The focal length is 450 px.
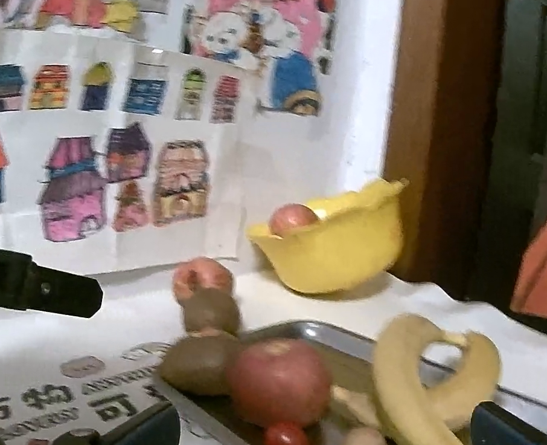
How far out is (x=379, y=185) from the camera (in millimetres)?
626

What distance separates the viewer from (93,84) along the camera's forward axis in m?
0.44

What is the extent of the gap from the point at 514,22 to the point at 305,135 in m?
0.49

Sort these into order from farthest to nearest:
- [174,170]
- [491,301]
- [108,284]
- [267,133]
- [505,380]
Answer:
[491,301] > [267,133] > [174,170] > [108,284] > [505,380]

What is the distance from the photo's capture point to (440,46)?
0.62m

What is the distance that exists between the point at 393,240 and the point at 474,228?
37.7cm

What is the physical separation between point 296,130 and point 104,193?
0.989 feet

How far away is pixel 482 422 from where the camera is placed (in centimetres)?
10.7

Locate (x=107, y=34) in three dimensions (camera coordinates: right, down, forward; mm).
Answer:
(-184, -210, 443)

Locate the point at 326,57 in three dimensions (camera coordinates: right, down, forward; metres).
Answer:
(0.075, -0.258, 0.667)

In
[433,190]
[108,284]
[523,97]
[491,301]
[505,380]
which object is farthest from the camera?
[491,301]

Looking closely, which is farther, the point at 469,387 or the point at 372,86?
the point at 372,86

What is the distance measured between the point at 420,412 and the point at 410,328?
2.93 inches

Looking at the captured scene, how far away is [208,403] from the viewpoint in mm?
313

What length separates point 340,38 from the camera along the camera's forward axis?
67.7cm

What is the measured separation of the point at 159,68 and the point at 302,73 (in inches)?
9.02

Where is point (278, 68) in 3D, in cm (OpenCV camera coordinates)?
(0.2, -21.8, 61.0)

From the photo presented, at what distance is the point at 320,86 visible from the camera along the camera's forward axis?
0.67m

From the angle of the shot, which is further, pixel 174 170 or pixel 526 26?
pixel 526 26

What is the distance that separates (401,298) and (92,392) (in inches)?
16.35

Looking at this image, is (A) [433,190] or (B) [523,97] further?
(B) [523,97]

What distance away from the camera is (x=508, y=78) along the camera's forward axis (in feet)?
2.46

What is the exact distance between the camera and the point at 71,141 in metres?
0.44
